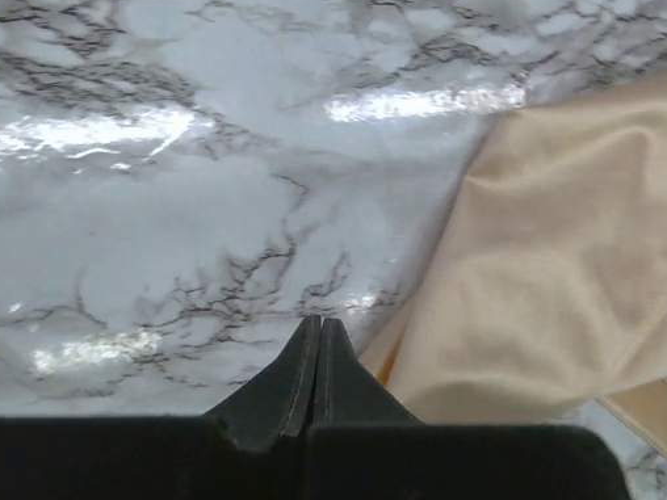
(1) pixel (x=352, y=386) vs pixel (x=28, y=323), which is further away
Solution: pixel (x=28, y=323)
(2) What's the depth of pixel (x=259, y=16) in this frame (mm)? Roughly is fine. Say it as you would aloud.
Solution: two hundred nineteen millimetres
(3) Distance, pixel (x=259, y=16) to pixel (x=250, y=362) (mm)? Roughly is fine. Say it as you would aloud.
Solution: one hundred fifty-three millimetres
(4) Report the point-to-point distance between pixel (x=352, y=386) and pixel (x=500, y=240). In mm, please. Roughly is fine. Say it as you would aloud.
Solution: one hundred sixty-one millimetres
